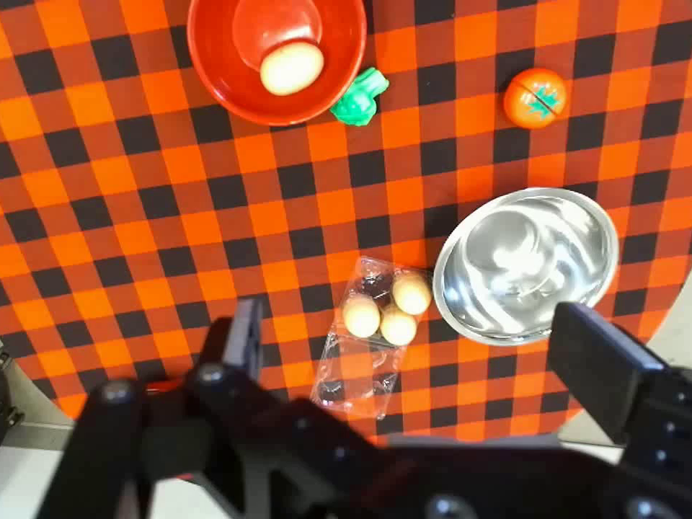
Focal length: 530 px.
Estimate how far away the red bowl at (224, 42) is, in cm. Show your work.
True size: about 15.8 cm
Edge pixels: (192, 63), (360, 63)
Size in pixels = 360 - 192 = 168 px
Depth = focal length * true size / size in pixels = 530 * 15.8 / 168 = 49.8 cm
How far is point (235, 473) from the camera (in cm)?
11.6
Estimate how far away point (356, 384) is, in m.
0.751
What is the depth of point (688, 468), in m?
0.084
